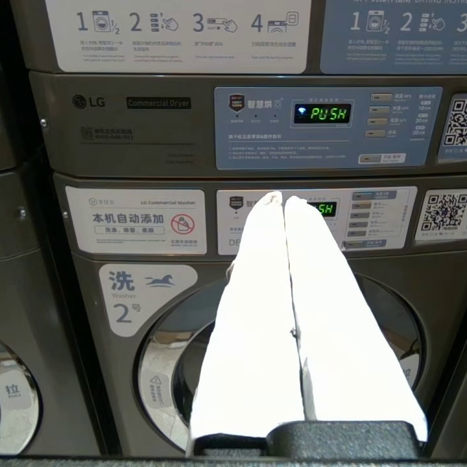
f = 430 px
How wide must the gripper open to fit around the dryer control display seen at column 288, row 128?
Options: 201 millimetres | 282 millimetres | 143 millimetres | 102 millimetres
102 millimetres

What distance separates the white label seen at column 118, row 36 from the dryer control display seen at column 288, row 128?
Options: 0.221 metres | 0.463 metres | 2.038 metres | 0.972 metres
0.221 metres

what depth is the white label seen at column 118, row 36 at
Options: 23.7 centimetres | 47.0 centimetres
47.0 centimetres

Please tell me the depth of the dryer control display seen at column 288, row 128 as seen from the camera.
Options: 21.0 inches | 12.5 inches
21.0 inches

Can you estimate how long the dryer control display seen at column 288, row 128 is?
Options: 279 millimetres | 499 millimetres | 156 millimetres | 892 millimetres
279 millimetres

